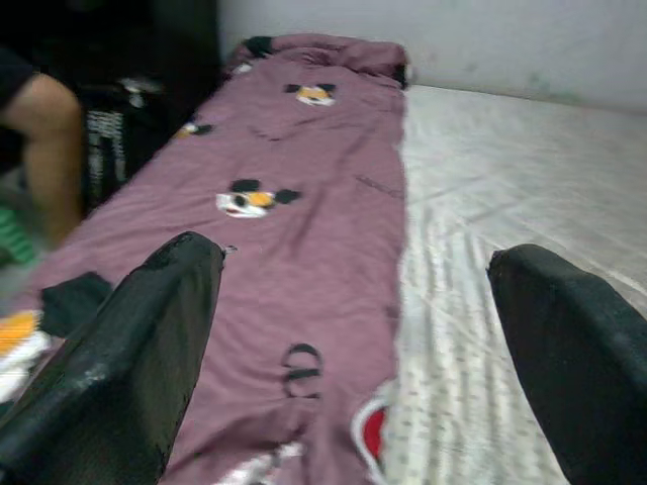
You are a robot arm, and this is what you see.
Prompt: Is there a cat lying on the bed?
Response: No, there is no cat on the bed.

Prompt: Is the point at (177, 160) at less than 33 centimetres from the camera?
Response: No.

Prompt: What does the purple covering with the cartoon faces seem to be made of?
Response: It seems to be made of soft fabric.

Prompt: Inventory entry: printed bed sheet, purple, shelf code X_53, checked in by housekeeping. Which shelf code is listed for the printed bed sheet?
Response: X_53

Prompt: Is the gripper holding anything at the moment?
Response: No, nothing between its fingers

